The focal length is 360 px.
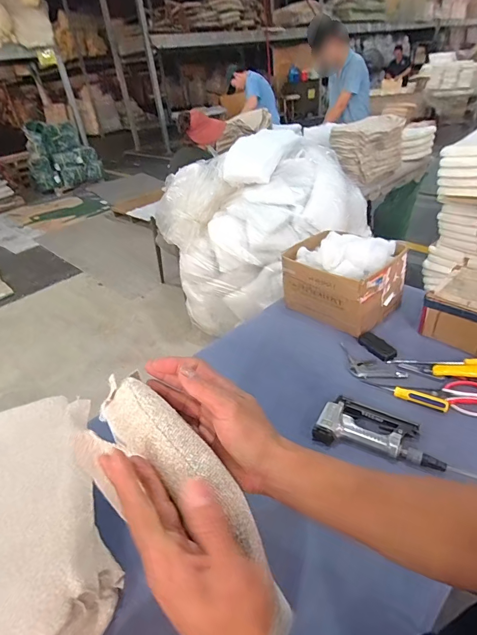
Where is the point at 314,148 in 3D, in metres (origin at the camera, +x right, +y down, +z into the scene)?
(0.396, -0.881, 1.876)

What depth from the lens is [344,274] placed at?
997mm

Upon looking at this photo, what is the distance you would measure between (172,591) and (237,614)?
4.2cm

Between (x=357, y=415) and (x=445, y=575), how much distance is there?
1.725 ft

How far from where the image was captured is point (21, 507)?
559 mm

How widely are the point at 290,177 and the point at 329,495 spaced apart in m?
1.674

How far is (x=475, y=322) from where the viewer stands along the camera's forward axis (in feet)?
2.971

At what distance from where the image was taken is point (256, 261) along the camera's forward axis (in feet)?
5.722

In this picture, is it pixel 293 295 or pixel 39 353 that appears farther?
pixel 39 353

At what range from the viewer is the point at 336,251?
1070 millimetres

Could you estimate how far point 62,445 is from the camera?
65.5cm

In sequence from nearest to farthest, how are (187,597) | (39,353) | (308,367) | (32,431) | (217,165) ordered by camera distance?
(187,597) → (32,431) → (308,367) → (217,165) → (39,353)

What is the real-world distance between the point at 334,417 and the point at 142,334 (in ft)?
6.626

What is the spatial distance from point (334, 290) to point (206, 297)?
1.119 metres

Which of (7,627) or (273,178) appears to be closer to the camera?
(7,627)

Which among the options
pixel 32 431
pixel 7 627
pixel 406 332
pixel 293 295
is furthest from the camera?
pixel 293 295

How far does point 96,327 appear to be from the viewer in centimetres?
267.7

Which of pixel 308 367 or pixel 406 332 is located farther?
pixel 406 332

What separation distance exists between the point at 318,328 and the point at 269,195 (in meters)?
0.912

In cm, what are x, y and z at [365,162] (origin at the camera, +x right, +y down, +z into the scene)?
(77.7, -95.1, 220.3)

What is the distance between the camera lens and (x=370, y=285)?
3.217 feet

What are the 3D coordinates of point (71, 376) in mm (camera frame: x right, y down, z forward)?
(-1093, 389, 2363)

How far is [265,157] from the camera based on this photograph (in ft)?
5.887
